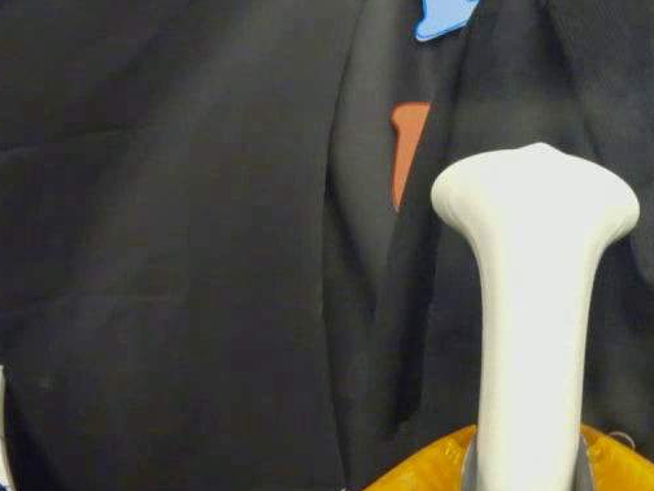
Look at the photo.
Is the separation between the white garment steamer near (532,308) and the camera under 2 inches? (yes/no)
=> no
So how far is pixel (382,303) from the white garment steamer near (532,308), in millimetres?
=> 246 millimetres
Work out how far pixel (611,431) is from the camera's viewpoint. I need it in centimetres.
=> 17.9 centimetres
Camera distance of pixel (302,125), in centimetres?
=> 82.5 centimetres
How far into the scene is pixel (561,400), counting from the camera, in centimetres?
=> 10.0 centimetres
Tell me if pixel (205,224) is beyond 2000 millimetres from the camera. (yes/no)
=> no
